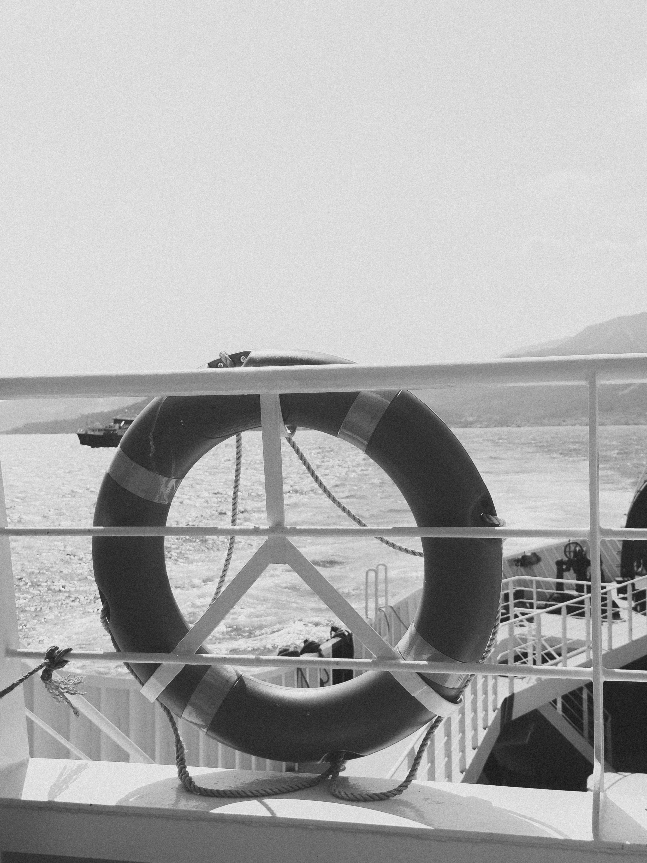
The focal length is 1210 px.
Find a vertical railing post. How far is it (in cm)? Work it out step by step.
Pixel: (595, 593)
Opposite edges: (592, 375), (599, 838)
Span in pixels = sqrt((599 - 592)^2 + (838 - 375)^2) = 463 px
Real span: about 83.0 cm
Depth = focal length * real span / span in pixels = 1210 * 83.0 / 463 = 216.9 cm
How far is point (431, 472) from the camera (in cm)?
246.1
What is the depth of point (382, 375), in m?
2.184
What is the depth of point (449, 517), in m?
2.441
